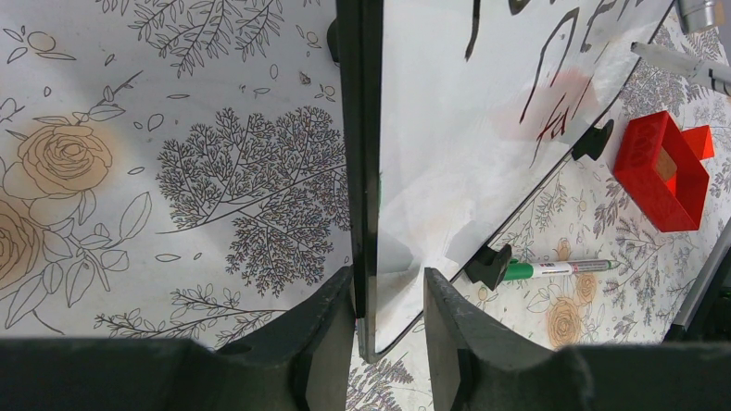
Question: From the viewpoint of someone looking out from the camera, is the whiteboard at (506, 71) on their left or right? Format: JSON
Answer: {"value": "right"}

Question: Compared with the left side of the image, does the right side show more or less of the whiteboard at (506, 71)? Format: JSON
Answer: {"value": "more"}

Question: If grasping right here misses the marker at (522, 270), was the gripper too far to the right or left in the camera view? Format: JSON
Answer: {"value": "left"}

